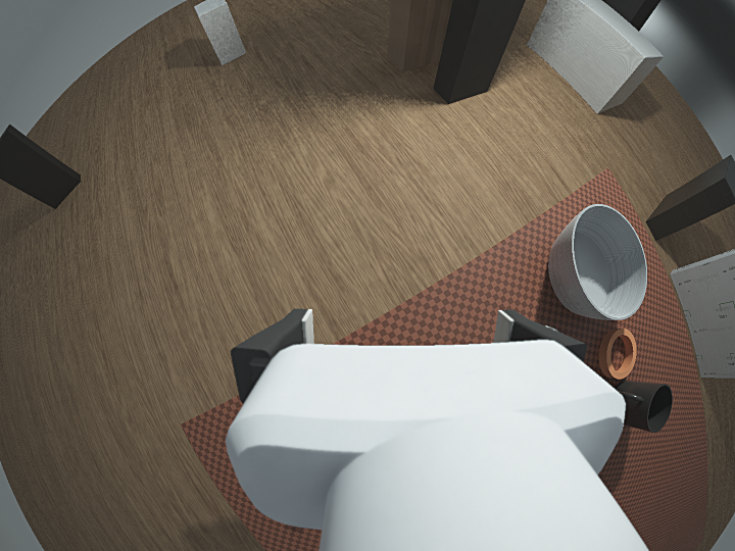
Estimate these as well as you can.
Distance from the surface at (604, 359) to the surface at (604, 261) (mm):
201
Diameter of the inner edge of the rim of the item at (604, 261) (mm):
197
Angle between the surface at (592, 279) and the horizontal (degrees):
0
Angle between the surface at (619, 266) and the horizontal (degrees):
77
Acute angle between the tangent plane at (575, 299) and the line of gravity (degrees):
9
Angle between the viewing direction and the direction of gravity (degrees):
12
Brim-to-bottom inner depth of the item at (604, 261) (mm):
95
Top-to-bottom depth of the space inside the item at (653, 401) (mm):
107
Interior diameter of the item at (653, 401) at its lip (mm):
86
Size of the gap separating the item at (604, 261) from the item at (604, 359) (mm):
47
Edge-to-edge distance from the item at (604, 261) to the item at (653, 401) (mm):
138
